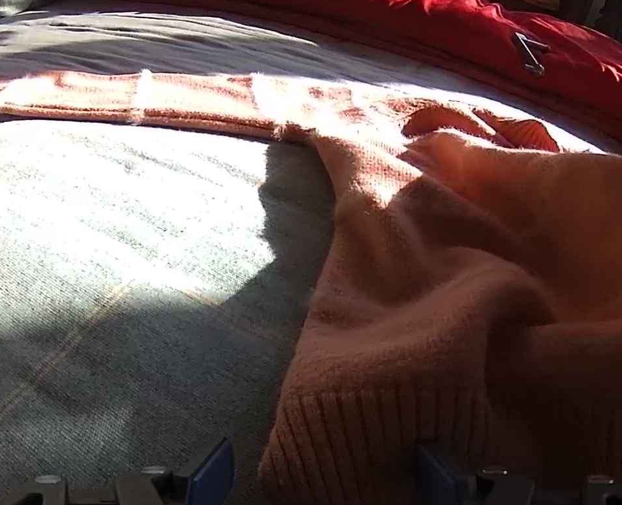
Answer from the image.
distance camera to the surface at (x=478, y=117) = 0.477 metres.
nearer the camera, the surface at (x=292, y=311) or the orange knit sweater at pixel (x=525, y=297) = The orange knit sweater at pixel (x=525, y=297).
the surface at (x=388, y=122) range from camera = 0.456 metres.
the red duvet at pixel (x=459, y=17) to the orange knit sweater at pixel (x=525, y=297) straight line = 0.715 metres.
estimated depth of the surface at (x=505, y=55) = 0.716 metres.
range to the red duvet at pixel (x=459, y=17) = 0.745 metres.
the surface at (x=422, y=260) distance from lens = 0.252 metres.
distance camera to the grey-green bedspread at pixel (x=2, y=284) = 0.220 metres.
